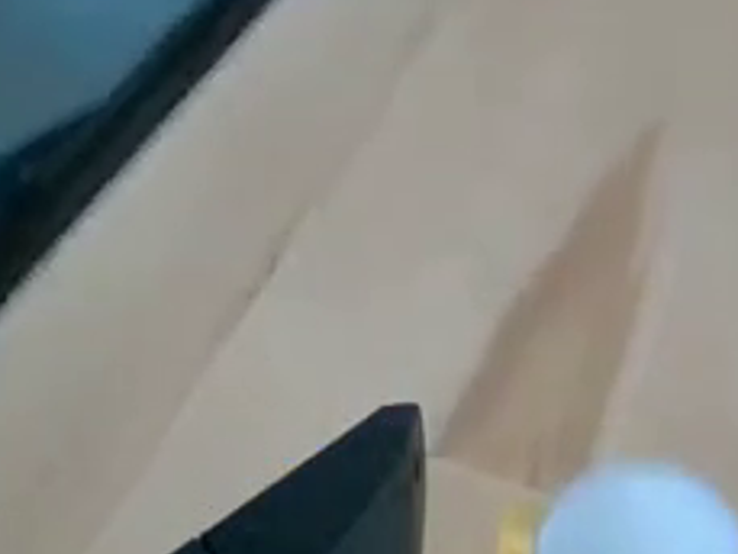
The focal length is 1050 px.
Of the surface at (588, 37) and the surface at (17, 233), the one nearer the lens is the surface at (17, 233).
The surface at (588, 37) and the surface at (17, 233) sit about 15.9 centimetres from each other.
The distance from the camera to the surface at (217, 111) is 28.3 centimetres.
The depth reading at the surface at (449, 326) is 22.5 centimetres.
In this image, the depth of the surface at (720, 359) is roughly 21.1 centimetres.
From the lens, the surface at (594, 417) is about 20.5 centimetres away.
